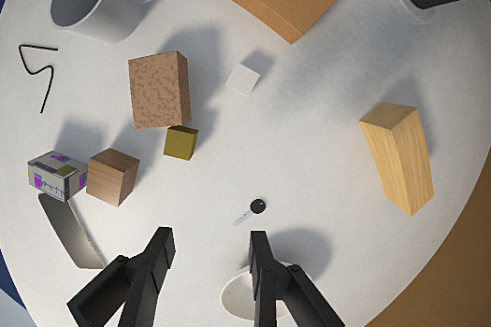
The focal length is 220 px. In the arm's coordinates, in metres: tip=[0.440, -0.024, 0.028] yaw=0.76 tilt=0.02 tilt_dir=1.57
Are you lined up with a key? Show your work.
Key: at (253, 209)
Where the gripper would land: (218, 182)
Offset right in the image ≈ 0.043 m
Offset up in the image ≈ -0.034 m
Image right, in the arm's axes = (cos(yaw), sin(yaw)) = (cos(0.76), sin(0.76)) = (0.725, 0.689)
Image up, in the arm's axes = (-sin(yaw), cos(yaw)) = (-0.689, 0.725)
Move = offset right × image right + offset up × image up = 0.043 × (0.725, 0.689) + (-0.034) × (-0.689, 0.725) = (0.055, 0.005) m
New position = tip + move = (0.440, -0.024) + (0.055, 0.005) = (0.495, -0.019) m
Length of the move = √(0.055² + 0.005²) = 0.055 m
Lined up (within 0.02 m)? 0.055 ≥ 0.02, so no
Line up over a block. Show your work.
Block: at (180, 142)
Where the gripper would land: (218, 182)
Offset right in the image ≈ -0.035 m
Offset up in the image ≈ 0.051 m
Image right, in the arm's axes = (cos(yaw), sin(yaw)) = (cos(0.76), sin(0.76)) = (0.725, 0.689)
Image up, in the arm's axes = (-sin(yaw), cos(yaw)) = (-0.689, 0.725)
Move = offset right × image right + offset up × image up = -0.035 × (0.725, 0.689) + 0.051 × (-0.689, 0.725) = (-0.061, 0.013) m
New position = tip + move = (0.440, -0.024) + (-0.061, 0.013) = (0.379, -0.011) m
Length of the move = √((-0.061)² + 0.013²) = 0.062 m
Lined up before the move (within 0.02 m)? 0.062 ≥ 0.02, so no
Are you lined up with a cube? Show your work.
Cube: at (111, 176)
Where the gripper would land: (218, 182)
Offset right in the image ≈ -0.107 m
Offset up in the image ≈ 0.022 m
Image right, in the arm's axes = (cos(yaw), sin(yaw)) = (cos(0.76), sin(0.76)) = (0.725, 0.689)
Image up, in the arm's axes = (-sin(yaw), cos(yaw)) = (-0.689, 0.725)
Move = offset right × image right + offset up × image up = -0.107 × (0.725, 0.689) + 0.022 × (-0.689, 0.725) = (-0.093, -0.058) m
New position = tip + move = (0.440, -0.024) + (-0.093, -0.058) = (0.347, -0.082) m
Length of the move = √((-0.093)² + (-0.058)²) = 0.110 m
Lined up (within 0.02 m)? 0.110 ≥ 0.02, so no
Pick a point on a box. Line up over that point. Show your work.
Box: at (159, 91)
Where the gripper would land: (218, 182)
Offset right in the image ≈ -0.049 m
Offset up in the image ≈ 0.102 m
Image right, in the arm's axes = (cos(yaw), sin(yaw)) = (cos(0.76), sin(0.76)) = (0.725, 0.689)
Image up, in the arm's axes = (-sin(yaw), cos(yaw)) = (-0.689, 0.725)
Move = offset right × image right + offset up × image up = -0.049 × (0.725, 0.689) + 0.102 × (-0.689, 0.725) = (-0.106, 0.040) m
New position = tip + move = (0.440, -0.024) + (-0.106, 0.040) = (0.334, 0.016) m
Length of the move = √((-0.106)² + 0.040²) = 0.113 m
Lined up before the move (within 0.02 m)? 0.113 ≥ 0.02, so no
